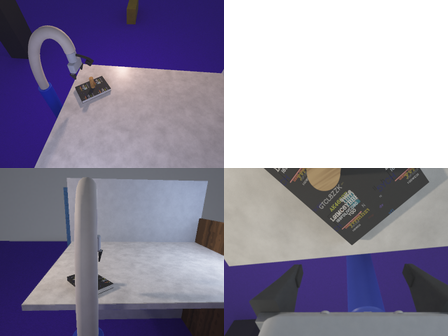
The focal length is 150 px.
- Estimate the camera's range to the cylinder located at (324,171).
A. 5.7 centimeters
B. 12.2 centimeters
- B.
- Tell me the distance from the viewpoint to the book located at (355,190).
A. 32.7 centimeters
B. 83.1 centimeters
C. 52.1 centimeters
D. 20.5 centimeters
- D.
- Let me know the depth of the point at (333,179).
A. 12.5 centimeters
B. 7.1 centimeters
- A.
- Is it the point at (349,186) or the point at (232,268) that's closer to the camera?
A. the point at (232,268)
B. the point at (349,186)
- B.
